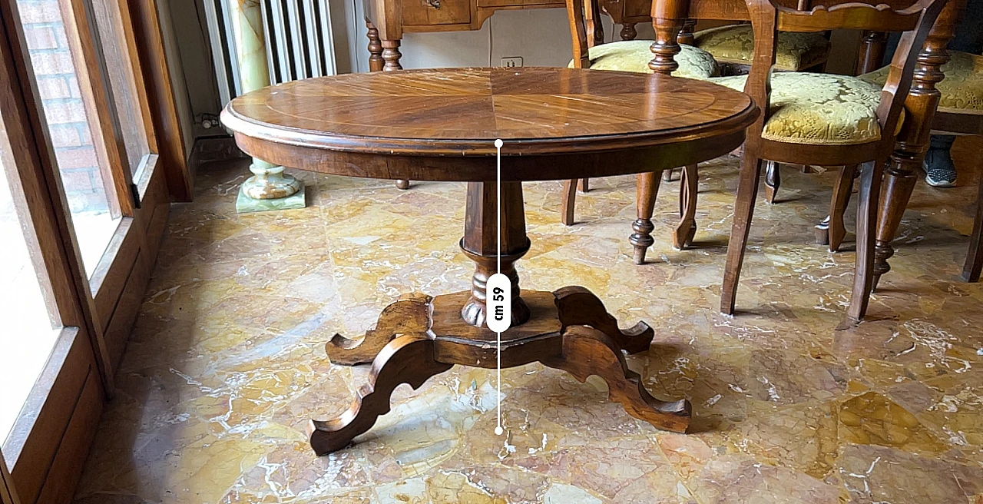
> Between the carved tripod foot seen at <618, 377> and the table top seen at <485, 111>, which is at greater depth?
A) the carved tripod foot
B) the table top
A)
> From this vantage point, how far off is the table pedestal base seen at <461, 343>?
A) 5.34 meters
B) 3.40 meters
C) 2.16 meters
C)
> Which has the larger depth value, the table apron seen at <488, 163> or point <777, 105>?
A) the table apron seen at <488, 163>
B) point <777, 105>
B)
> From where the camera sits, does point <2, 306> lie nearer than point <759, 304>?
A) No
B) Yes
B)
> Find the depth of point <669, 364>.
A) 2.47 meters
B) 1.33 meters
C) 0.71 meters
A)
